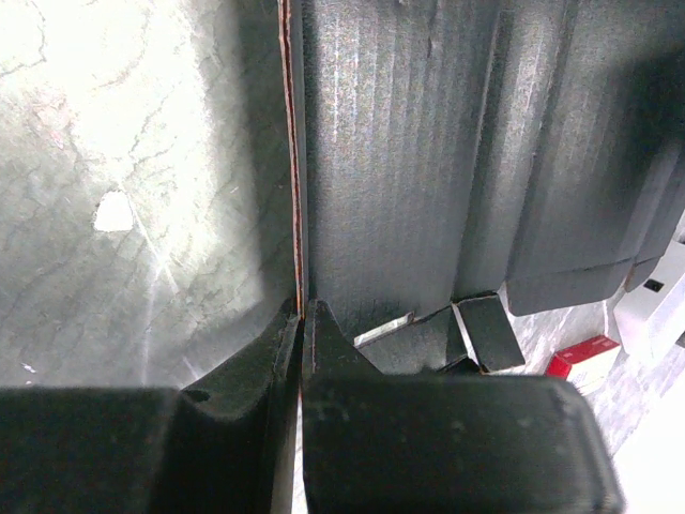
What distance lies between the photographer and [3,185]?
0.091m

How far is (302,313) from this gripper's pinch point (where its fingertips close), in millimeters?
13

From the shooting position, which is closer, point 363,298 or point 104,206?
point 104,206

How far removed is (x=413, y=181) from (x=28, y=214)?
0.109 m

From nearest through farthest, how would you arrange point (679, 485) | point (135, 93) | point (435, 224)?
point (135, 93), point (435, 224), point (679, 485)

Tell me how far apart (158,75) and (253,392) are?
7.1cm

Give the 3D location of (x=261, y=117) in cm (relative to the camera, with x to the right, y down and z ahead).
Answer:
(-2.1, -3.6, 11.8)

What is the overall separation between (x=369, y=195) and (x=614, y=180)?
0.137m

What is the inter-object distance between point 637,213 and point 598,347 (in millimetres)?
128

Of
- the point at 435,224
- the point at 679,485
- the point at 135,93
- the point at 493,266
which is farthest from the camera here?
the point at 679,485

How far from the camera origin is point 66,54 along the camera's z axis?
8.8cm

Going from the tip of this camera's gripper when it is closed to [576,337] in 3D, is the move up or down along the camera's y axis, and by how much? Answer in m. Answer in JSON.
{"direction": "down", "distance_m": 0.037}

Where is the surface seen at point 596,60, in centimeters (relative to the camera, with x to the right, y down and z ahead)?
(9.4, -7.3, 17.5)

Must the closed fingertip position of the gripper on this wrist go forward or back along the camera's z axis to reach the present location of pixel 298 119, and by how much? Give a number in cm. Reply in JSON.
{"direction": "back", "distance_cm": 2.6}

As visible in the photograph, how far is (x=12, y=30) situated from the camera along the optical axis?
81 mm

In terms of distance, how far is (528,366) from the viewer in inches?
11.48

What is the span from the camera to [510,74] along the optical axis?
0.157 meters

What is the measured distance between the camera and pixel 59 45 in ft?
0.283

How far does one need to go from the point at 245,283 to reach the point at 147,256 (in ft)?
0.102

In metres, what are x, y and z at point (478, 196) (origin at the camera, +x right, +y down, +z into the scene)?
(0.051, -0.023, 0.177)

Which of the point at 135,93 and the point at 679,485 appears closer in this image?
the point at 135,93

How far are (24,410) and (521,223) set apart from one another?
0.642ft

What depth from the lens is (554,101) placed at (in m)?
0.174

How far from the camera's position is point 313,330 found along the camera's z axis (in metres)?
0.113

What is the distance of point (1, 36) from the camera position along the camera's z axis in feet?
0.265

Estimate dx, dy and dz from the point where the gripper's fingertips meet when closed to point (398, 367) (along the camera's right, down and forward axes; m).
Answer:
(0.035, 0.028, 0.043)

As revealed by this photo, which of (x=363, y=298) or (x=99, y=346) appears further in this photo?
(x=363, y=298)
